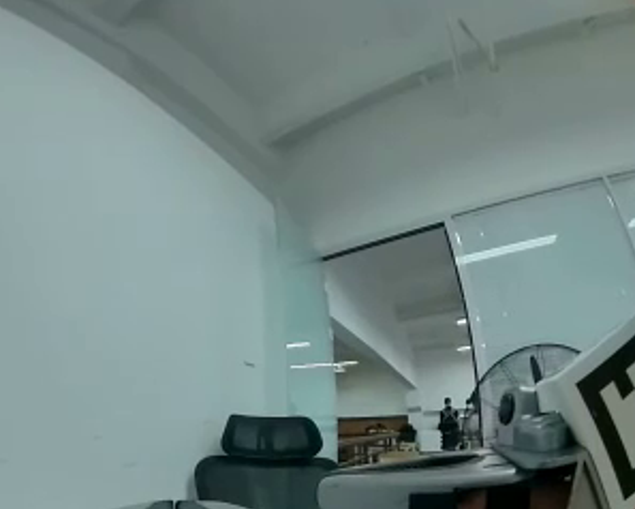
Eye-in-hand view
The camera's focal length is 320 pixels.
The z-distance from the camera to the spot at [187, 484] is 87.5 centimetres.
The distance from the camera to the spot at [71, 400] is 60.7 centimetres.
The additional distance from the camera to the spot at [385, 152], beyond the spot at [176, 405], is 193.3 centimetres.
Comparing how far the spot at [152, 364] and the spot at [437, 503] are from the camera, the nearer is the spot at [437, 503].
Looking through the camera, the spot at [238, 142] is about 256.5 centimetres away.
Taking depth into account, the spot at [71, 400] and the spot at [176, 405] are 41.3 centimetres apart.
